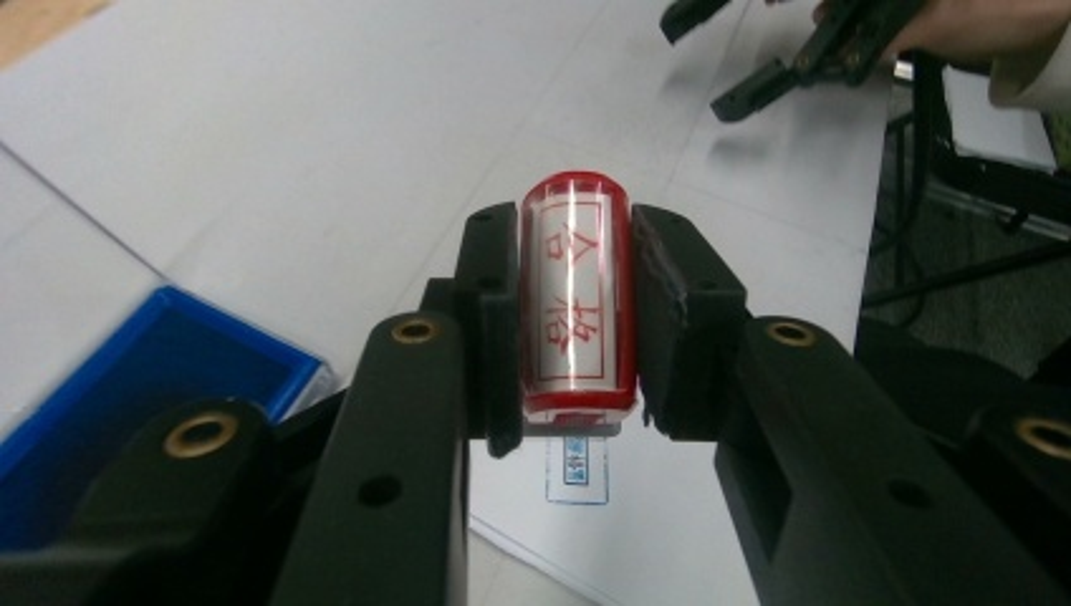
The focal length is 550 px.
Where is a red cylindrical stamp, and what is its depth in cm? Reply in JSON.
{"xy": [577, 316], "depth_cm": 10.0}
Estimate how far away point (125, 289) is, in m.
0.254
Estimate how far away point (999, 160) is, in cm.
66.4
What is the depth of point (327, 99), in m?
0.325
